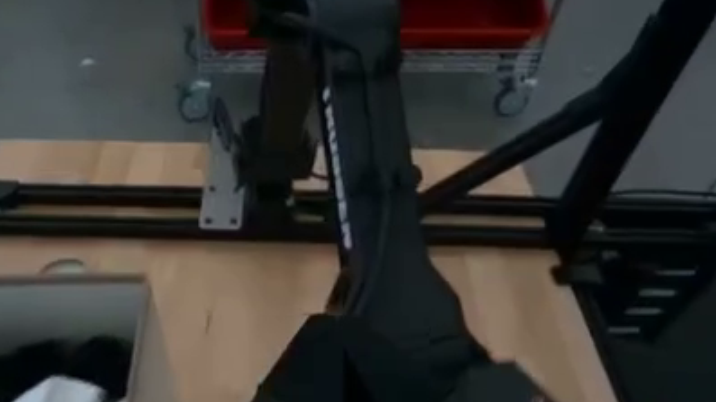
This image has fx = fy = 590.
1. If I'm looking through this camera, how far away is the surface at (549, 137) (inches)?
26 inches.
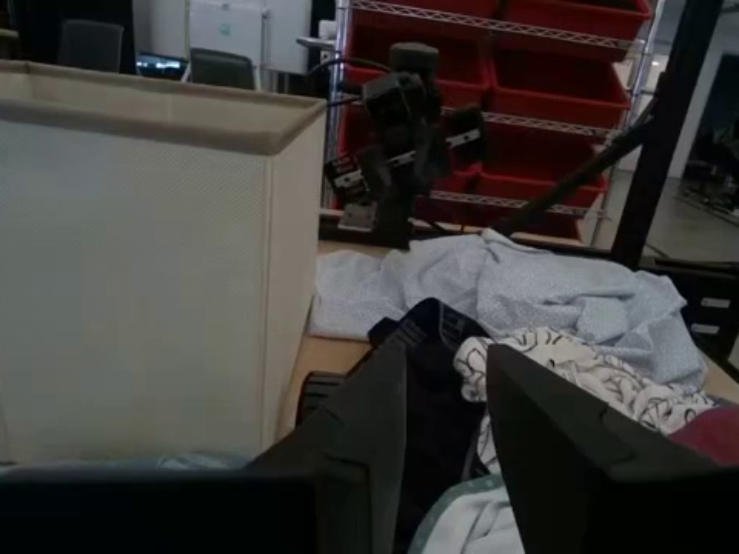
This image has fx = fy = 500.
2. If I'm looking through this camera, how far away is the surface at (624, 150) (inches)?
28 inches.
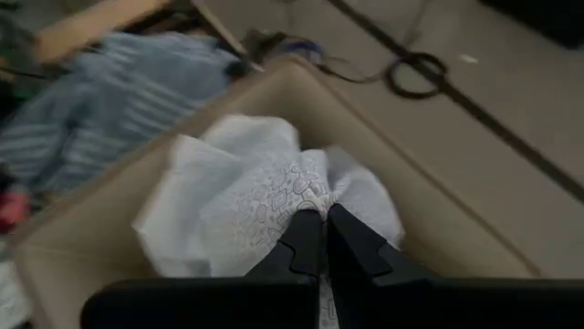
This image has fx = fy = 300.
3. If I'm looking through this camera, how far away is the surface at (505, 153) (inches)?
18 inches.
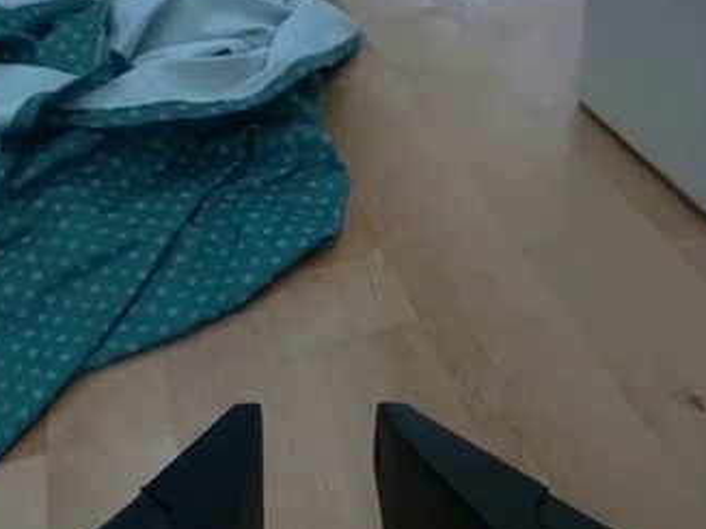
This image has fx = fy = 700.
4. If I'm looking through this camera, how far away is the surface at (687, 3) (inches)?
9 inches.
